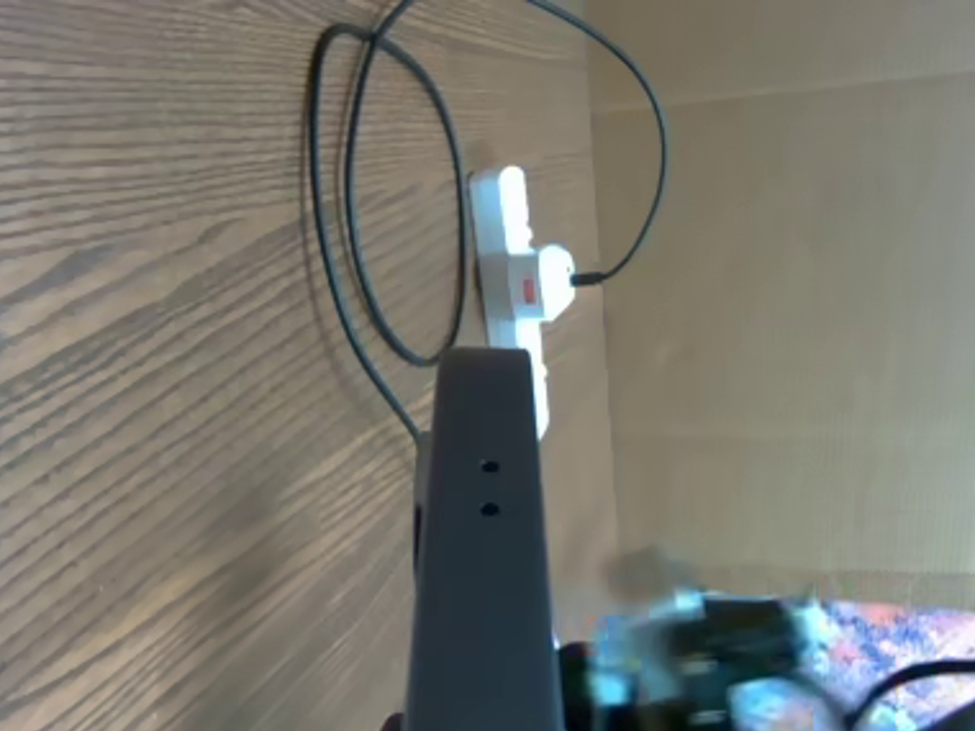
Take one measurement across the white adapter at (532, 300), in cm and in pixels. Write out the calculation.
Physical size ≈ 6.5 cm
Endpoints: (484, 305), (573, 296)
Size in pixels = √((573 − 484)² + (305 − 296)²) = 89 px
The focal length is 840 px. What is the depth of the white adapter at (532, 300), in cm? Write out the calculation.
Distance from the camera = focal length × physical size / size in pixels = 840 × 6.5 / 89 = 61.3 cm
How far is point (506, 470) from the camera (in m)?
0.099
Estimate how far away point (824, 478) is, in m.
0.977
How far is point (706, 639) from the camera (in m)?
0.268
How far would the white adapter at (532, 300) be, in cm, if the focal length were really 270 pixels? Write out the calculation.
Distance from the camera = focal length × physical size / size in pixels = 270 × 6.5 / 89 = 19.7 cm
